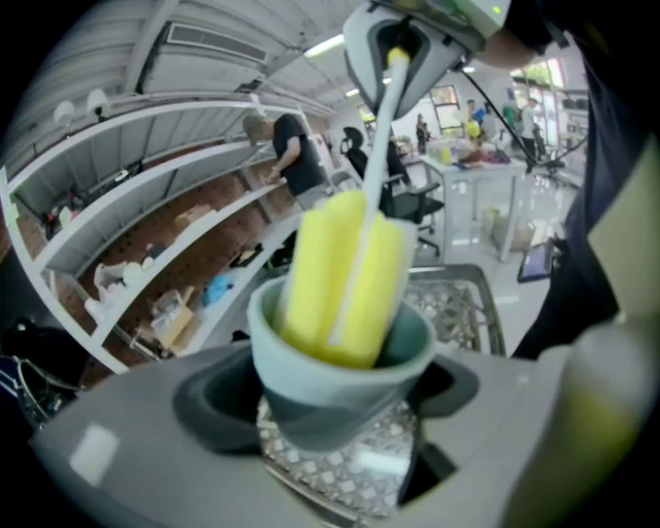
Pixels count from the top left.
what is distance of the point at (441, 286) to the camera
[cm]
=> 34.2cm.
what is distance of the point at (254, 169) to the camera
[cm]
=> 169.7cm.
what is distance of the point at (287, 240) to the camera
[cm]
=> 169.9cm.
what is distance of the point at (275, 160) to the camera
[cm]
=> 202.0cm.
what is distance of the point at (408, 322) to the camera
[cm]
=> 7.3cm.
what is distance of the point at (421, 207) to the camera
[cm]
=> 96.0cm.
